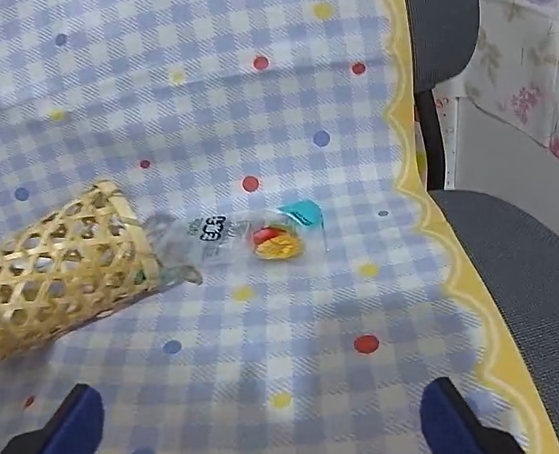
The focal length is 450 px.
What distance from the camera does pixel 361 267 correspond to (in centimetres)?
32.1

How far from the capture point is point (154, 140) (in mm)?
384

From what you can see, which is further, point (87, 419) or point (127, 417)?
point (127, 417)

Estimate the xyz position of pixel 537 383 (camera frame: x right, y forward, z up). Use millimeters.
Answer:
(142, 205, -81)

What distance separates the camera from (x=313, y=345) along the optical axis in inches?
10.38

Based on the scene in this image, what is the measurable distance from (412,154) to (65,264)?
1.031ft

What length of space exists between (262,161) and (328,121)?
0.233ft

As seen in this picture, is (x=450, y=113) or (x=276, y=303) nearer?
(x=276, y=303)

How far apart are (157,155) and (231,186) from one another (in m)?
0.075

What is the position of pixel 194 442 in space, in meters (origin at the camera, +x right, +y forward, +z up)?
(-0.044, 0.213, -0.112)

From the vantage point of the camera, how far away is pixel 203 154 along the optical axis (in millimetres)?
399

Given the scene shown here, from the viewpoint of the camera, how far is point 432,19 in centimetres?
34.8

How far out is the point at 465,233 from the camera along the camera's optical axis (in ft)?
1.074

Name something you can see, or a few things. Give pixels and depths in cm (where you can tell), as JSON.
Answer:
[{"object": "blue-and-white checked cloth", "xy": [189, 73], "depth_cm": 36.1}, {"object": "clear plastic wrapper", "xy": [221, 236]}, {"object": "woven bamboo basket", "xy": [57, 269], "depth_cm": 25.2}]

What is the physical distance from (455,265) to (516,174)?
407mm

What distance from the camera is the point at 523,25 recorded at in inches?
19.30

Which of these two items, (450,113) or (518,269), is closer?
(518,269)

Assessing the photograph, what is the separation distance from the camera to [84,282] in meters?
0.259
